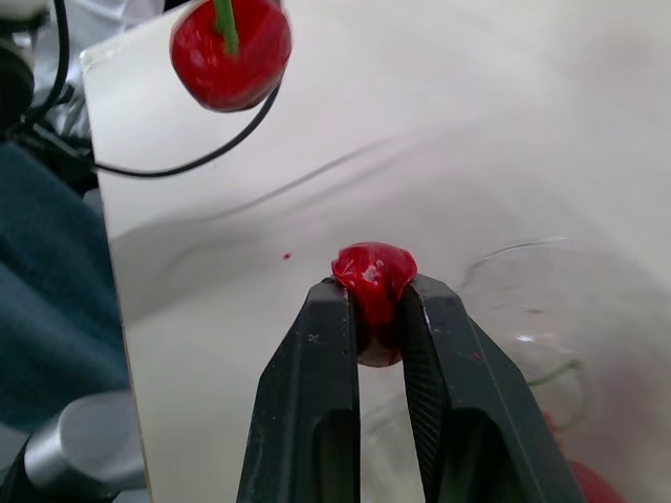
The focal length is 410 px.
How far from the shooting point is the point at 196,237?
312 mm

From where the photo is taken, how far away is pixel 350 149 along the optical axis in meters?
0.324

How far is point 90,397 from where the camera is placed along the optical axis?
0.388m

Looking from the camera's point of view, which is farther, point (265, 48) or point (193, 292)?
point (193, 292)

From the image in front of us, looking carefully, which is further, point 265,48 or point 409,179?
point 409,179

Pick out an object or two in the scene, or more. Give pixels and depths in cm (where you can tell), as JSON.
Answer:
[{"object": "picked cherry", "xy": [371, 275], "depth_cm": 8.3}, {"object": "stem", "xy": [223, 12]}]

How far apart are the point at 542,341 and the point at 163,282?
0.245m

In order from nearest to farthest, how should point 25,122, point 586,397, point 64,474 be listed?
point 586,397 < point 25,122 < point 64,474

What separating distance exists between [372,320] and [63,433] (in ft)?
1.258

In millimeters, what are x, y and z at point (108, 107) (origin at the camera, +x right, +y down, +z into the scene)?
(-254, -162, 461)

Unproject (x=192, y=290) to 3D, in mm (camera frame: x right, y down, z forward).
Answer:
(-98, 26, 284)

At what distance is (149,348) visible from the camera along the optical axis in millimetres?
266

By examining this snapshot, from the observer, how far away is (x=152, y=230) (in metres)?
0.329

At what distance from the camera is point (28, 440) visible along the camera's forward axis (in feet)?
1.184

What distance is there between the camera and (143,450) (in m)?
0.230

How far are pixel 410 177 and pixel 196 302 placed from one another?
0.170 metres

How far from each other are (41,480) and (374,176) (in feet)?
1.176

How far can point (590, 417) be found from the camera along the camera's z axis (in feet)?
0.593
